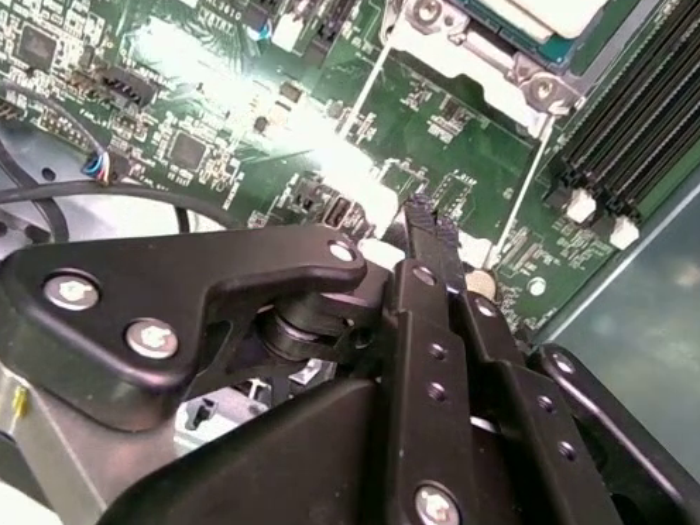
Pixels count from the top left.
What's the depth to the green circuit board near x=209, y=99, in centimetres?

about 20.1cm

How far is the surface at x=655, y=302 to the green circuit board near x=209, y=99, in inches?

about 7.1in

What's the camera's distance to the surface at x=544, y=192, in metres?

about 0.209m

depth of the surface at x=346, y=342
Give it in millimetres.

about 115mm

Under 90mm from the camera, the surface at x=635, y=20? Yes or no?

no

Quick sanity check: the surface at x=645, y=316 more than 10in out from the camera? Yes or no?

no

